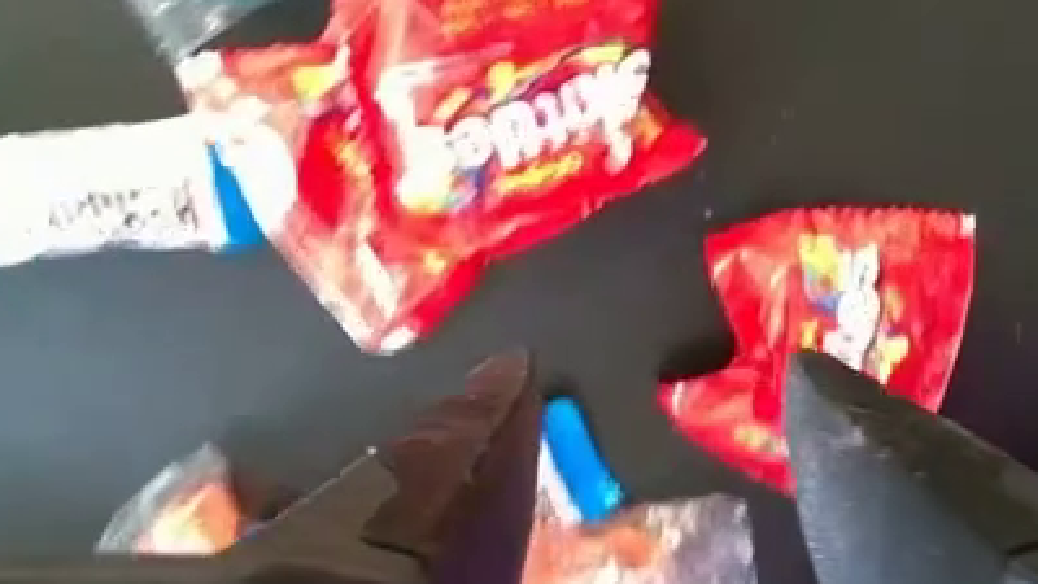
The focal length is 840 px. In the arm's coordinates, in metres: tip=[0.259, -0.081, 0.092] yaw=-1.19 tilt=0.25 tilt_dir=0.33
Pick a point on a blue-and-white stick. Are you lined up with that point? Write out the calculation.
Blue-and-white stick: at (55, 195)
Going straight down, the gripper lands at: (631, 280)
Gap right in the image: about -0.137 m
Gap up in the image: about 0.021 m
Image right, in the arm's axes = (cos(yaw), sin(yaw)) = (cos(-1.19), sin(-1.19)) = (0.372, -0.928)
Image up, in the arm's axes = (-sin(yaw), cos(yaw)) = (0.928, 0.372)
Move = gap right * image right + gap up * image up = -0.137 * (0.372, -0.928) + 0.021 * (0.928, 0.372) = (-0.031, 0.135) m
New position = tip + move = (0.259, -0.081) + (-0.031, 0.135) = (0.228, 0.054) m
Length of the move = sqrt((-0.031)^2 + 0.135^2) = 0.139 m
Lined up (within 0.02 m)? 0.139 >= 0.02, so no
